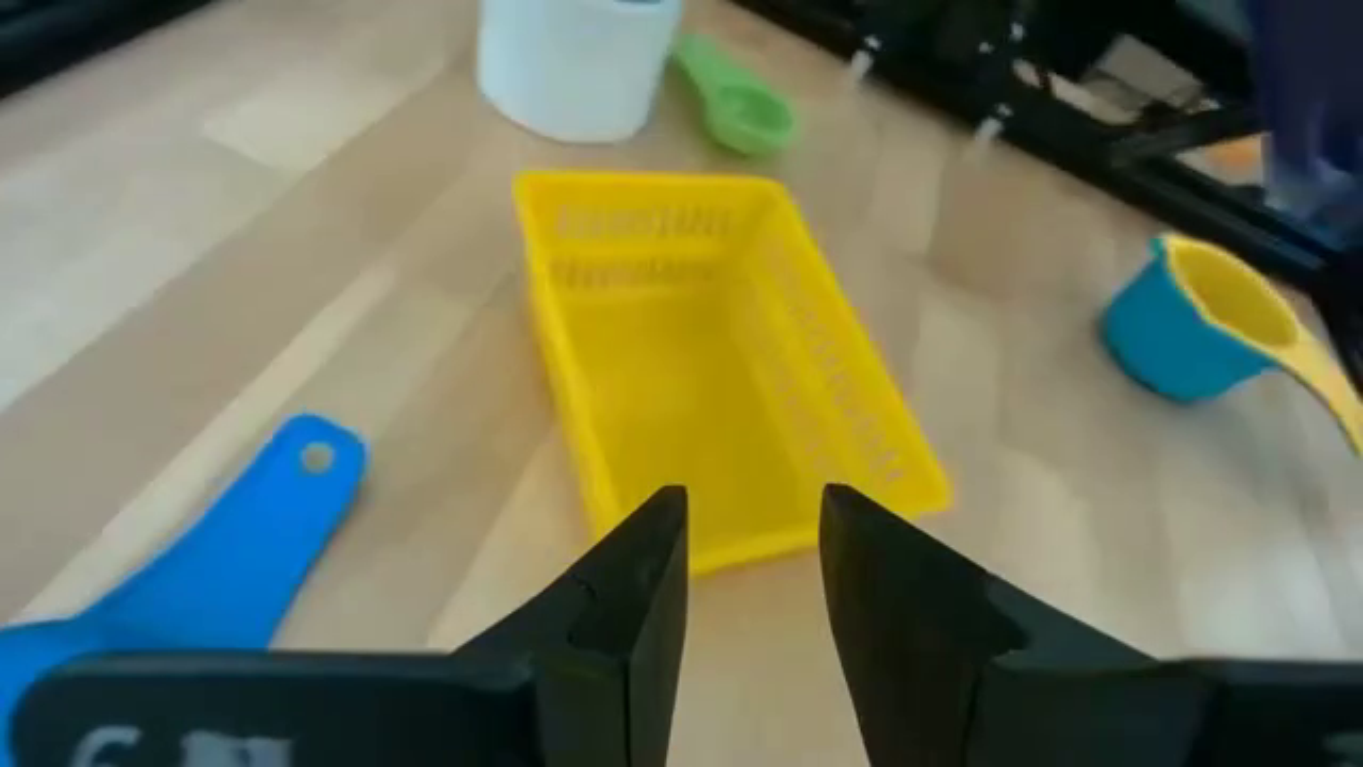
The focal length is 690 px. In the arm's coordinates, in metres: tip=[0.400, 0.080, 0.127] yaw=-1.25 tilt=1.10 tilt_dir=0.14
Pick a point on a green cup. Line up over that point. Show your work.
Green cup: at (733, 107)
Spot straight below the gripper: (579, 729)
Offset right in the picture ≈ 0.046 m
Offset up in the picture ≈ 0.327 m
Picture right, in the arm's axes = (cos(yaw), sin(yaw)) = (cos(-1.25), sin(-1.25)) = (0.315, -0.949)
Picture up, in the arm's axes = (-sin(yaw), cos(yaw)) = (0.949, 0.315)
Move = offset right × picture right + offset up × picture up = 0.046 × (0.315, -0.949) + 0.327 × (0.949, 0.315) = (0.325, 0.059) m
New position = tip + move = (0.400, 0.080) + (0.325, 0.059) = (0.725, 0.139) m
Distance to move = √(0.325² + 0.059²) = 0.330 m
Lined up already (within 0.02 m)? 0.330 ≥ 0.02, so no
